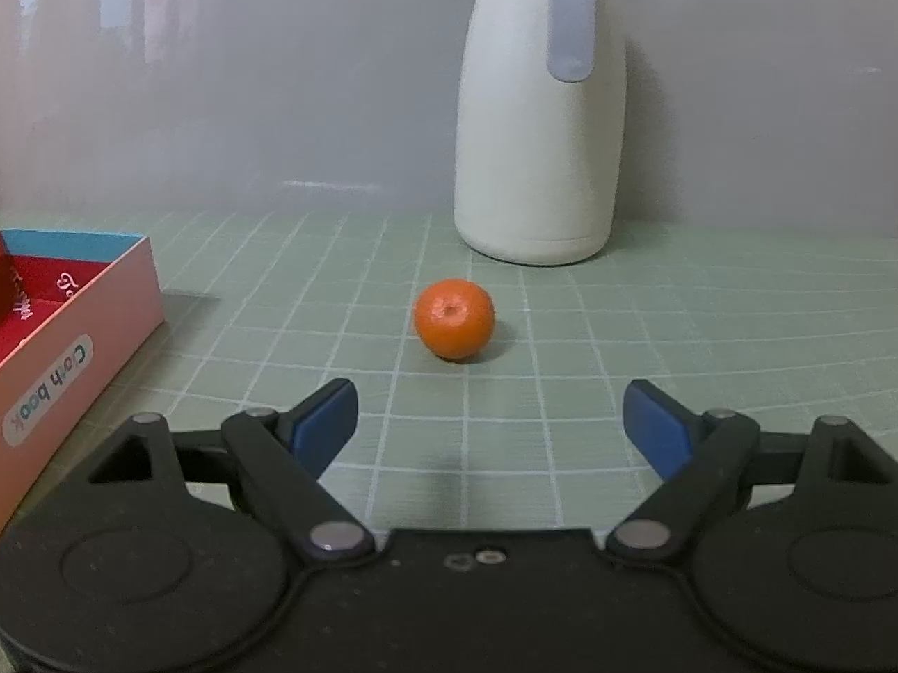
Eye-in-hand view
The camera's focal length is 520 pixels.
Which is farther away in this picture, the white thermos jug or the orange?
white thermos jug
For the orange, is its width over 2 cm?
yes
